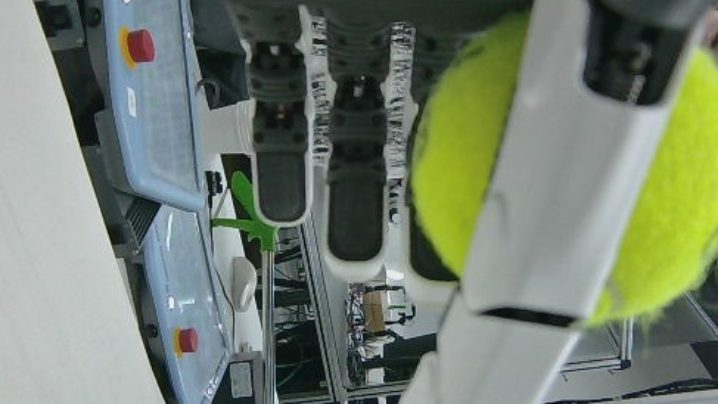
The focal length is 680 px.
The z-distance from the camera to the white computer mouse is 1.252 meters.
